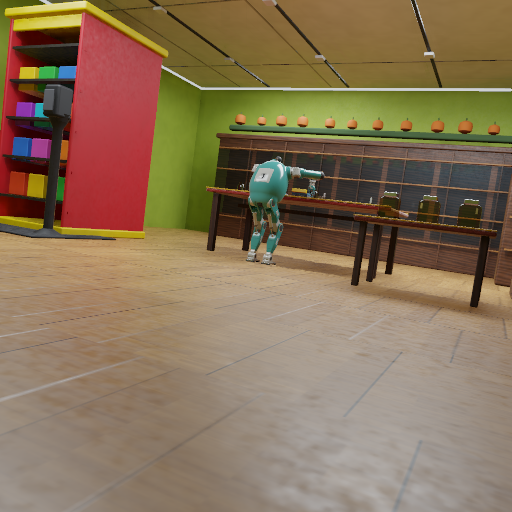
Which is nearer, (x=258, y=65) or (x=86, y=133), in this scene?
(x=86, y=133)

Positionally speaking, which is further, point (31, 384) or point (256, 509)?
point (31, 384)

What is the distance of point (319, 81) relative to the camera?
10.084 metres

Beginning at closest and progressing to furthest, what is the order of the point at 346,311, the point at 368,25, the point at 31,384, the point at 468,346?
the point at 31,384 → the point at 468,346 → the point at 346,311 → the point at 368,25

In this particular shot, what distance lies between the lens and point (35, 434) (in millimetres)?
957

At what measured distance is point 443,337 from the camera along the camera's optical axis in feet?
8.214

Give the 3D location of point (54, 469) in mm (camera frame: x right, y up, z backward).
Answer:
(-348, -369, -845)

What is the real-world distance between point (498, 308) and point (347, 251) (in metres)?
5.392

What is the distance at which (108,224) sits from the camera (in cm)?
609.7

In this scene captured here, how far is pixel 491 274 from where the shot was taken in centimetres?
836.3

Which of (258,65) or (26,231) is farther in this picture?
(258,65)

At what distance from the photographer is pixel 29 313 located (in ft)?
6.176

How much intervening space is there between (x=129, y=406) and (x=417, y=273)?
6.521 metres

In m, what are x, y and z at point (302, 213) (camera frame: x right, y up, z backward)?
(0.585, 0.535, -6.153)

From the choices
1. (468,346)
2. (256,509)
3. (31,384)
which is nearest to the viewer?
(256,509)

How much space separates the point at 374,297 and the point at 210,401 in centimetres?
269.6

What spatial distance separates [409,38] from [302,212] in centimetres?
341.7

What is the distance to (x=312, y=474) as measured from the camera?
3.098 ft

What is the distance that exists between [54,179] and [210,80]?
678.8cm

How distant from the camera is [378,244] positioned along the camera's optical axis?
5254 mm

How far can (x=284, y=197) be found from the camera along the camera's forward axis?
5.669 metres

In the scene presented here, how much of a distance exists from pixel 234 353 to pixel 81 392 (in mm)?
623

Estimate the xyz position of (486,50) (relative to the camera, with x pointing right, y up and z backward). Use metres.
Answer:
(3.484, 3.106, -7.394)
